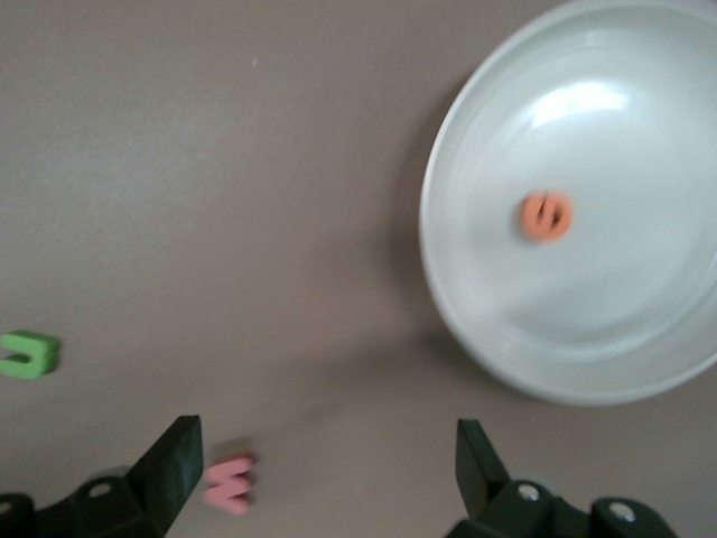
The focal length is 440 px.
**Let me check the distance from the round cream-beige plate at (627, 336) to pixel (20, 18). (in m) No need to be exact.**
Close to 0.36m.

**Along the viewing direction, how far away is the round cream-beige plate at (627, 336) in m? No need to be exact.**
Close to 0.25m.

**In this picture, how far from the camera is pixel (225, 288) in m? No need to be exact.**
Depth: 0.24m.

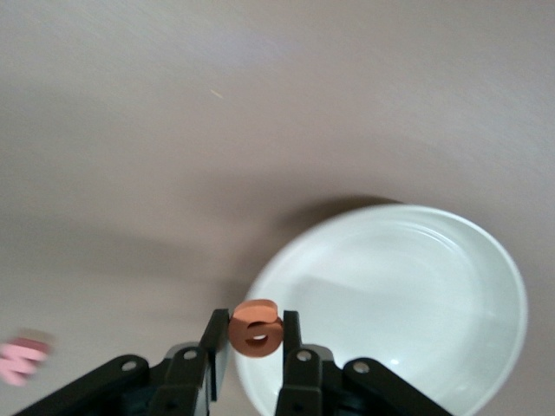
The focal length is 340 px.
**Let me check the distance from the beige plate at (451, 261) to pixel (168, 285). (in m) No need to be exact.**
Close to 0.20m.

**Along the viewing direction, how far away is the beige plate at (451, 261) in m? No need to be exact.**
Close to 0.23m.

**In this picture, how far from the camera is pixel (358, 257) in m? No need to be exact.**
Depth: 0.23m.

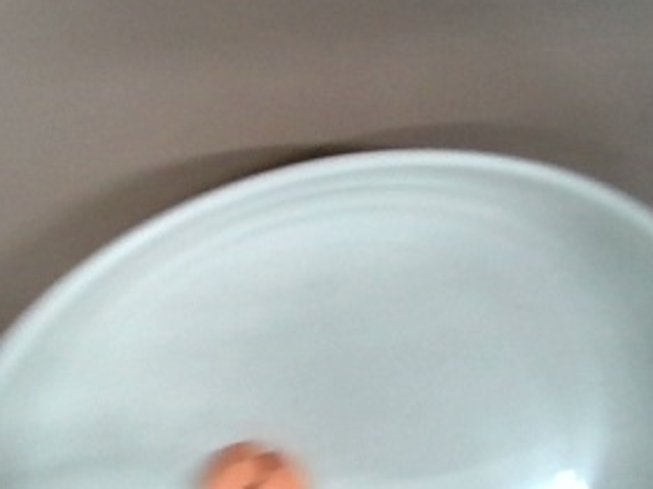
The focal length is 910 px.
**Let me check the distance from the beige plate at (612, 341) to pixel (460, 29). (in m) No need to be exact.**
Close to 0.09m.

**Along the viewing direction, how far away is pixel (628, 217) in m? No need to be exact.**
Close to 0.19m.

**In this picture, how far from the camera is pixel (183, 397) in m? No need to be exact.**
Depth: 0.21m.

